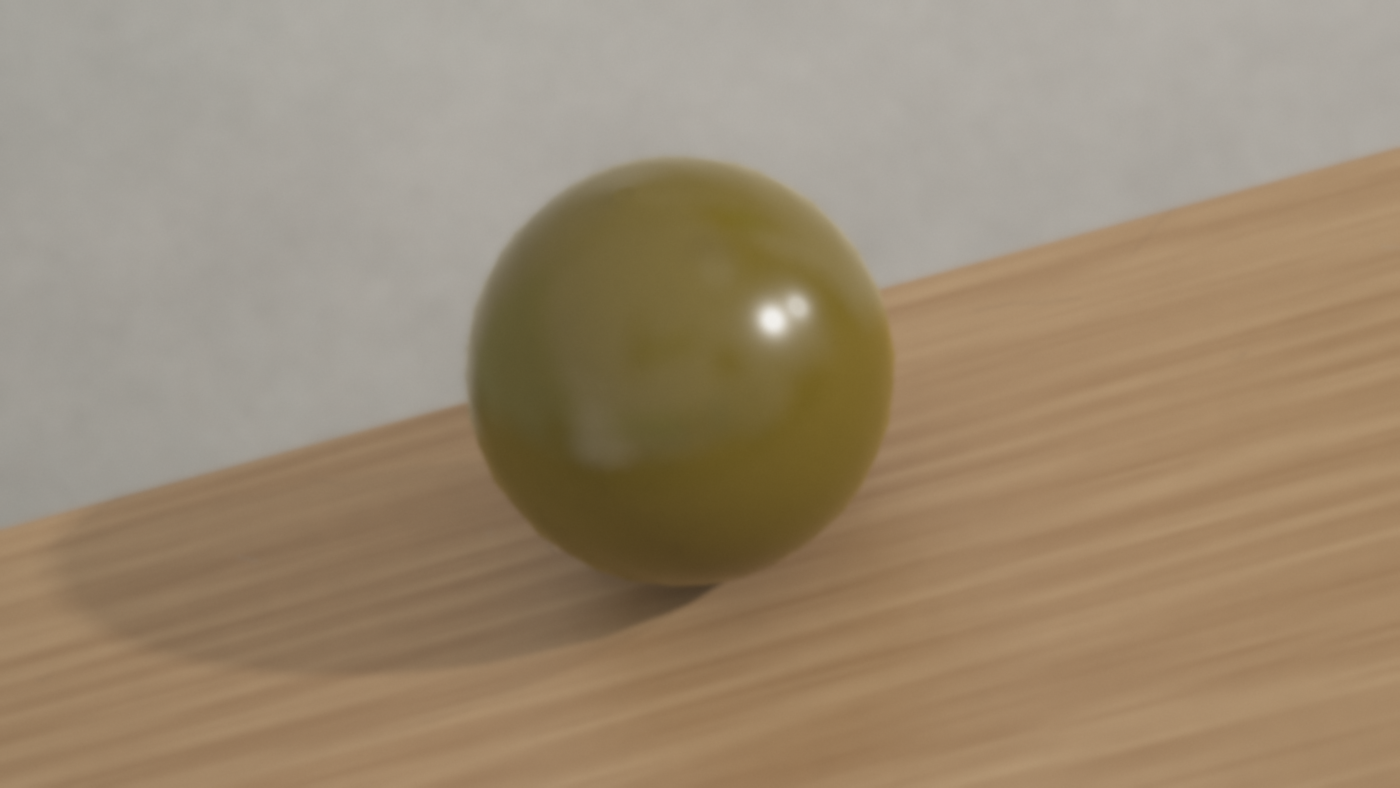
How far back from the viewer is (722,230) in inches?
7.19

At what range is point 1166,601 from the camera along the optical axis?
19.3 centimetres

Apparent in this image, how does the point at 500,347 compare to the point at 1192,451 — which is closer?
the point at 500,347

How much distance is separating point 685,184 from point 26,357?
1.410 feet

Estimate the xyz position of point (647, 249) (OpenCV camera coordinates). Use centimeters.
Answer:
(-0.6, -1.7, 18.1)

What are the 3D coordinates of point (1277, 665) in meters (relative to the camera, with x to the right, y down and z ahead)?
(0.068, 0.032, 0.183)

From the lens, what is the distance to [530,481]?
18.8 centimetres

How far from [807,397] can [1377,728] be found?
0.074m

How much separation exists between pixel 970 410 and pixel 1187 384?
1.22 inches

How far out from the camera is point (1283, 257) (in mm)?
239

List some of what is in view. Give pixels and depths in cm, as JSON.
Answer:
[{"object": "ball", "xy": [679, 370], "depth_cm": 17.7}]

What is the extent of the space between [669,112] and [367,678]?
33.6cm

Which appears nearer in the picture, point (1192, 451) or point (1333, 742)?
point (1333, 742)

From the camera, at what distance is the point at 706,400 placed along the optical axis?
17.7 cm

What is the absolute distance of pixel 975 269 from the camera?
0.835 feet

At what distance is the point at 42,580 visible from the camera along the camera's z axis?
24.9 cm

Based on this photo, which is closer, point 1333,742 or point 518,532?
point 1333,742

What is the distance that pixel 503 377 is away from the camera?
7.33 inches
